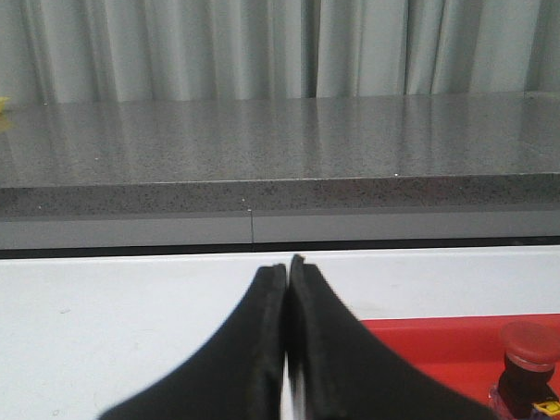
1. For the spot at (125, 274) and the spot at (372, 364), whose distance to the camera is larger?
spot at (125, 274)
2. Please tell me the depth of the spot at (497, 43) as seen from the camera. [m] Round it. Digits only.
1.17
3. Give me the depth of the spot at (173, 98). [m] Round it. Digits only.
1.18
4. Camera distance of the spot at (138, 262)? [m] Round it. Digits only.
0.57
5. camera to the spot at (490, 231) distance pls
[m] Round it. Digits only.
0.57
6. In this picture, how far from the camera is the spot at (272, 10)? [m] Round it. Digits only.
1.11
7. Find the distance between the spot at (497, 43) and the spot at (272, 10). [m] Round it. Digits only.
0.60
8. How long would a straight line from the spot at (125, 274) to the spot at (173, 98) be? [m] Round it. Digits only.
0.74
